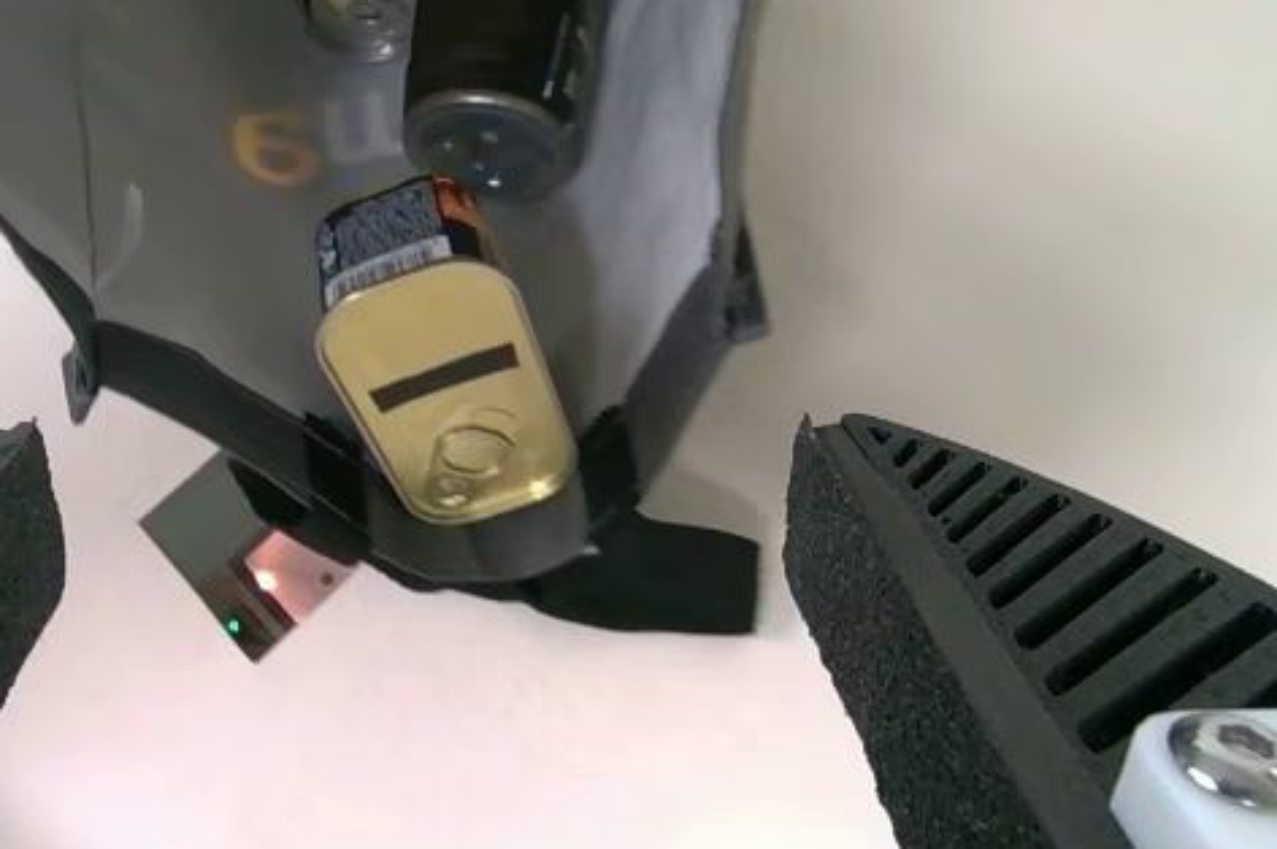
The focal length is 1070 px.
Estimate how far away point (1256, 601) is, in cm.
7.6
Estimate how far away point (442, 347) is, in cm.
29.1
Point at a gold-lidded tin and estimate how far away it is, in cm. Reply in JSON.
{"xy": [428, 350], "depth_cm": 29.1}
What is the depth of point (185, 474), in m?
0.377
